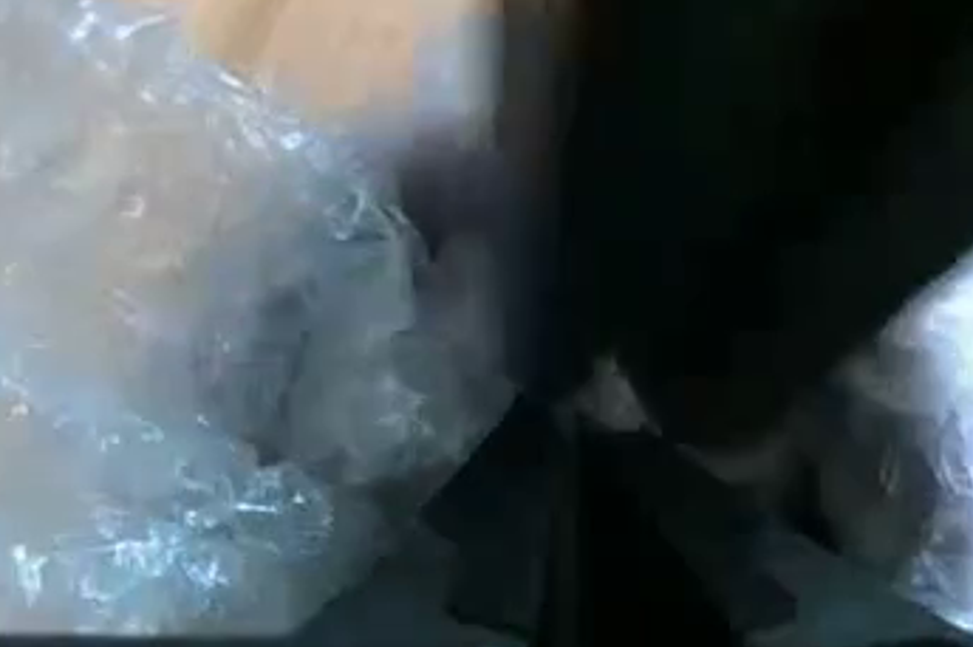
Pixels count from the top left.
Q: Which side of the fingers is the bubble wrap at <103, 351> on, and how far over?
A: 7.0 cm left
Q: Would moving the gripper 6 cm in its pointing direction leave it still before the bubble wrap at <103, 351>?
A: nope
